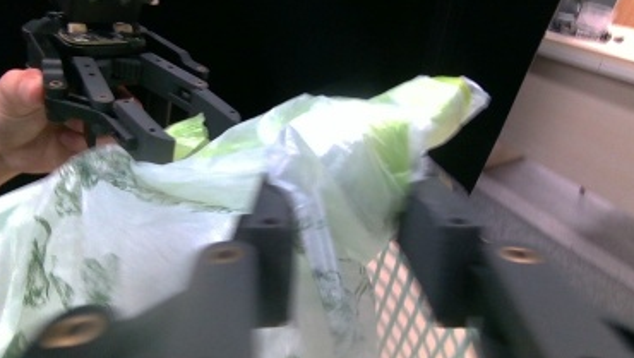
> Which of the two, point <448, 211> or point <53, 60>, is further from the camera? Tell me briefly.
point <53, 60>
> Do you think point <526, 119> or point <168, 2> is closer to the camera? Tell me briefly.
Point <168, 2> is closest.
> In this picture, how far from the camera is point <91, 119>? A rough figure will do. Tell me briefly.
Roughly 19cm.
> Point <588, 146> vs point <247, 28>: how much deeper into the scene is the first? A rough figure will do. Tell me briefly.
Just about 21cm.
